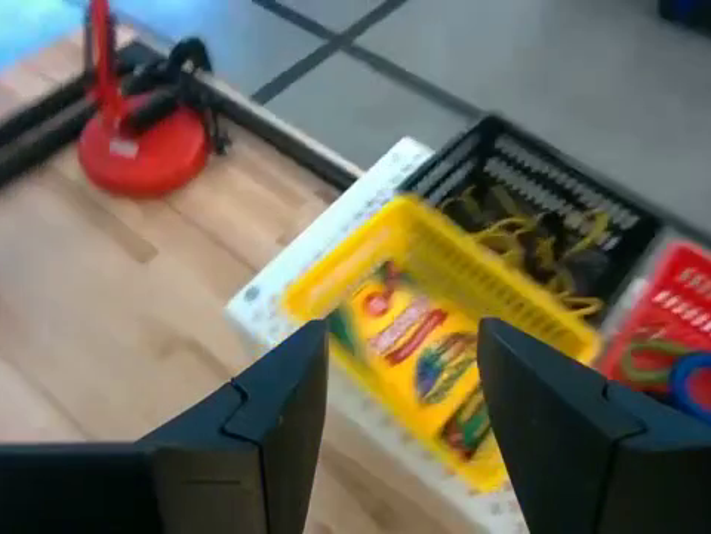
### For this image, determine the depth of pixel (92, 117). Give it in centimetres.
about 60.0 centimetres

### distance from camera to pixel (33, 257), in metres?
about 0.511 metres

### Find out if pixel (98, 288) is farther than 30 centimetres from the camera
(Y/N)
Y

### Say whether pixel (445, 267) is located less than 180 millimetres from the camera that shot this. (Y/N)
N

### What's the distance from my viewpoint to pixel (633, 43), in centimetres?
about 205.7 centimetres

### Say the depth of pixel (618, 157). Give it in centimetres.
about 172.3 centimetres

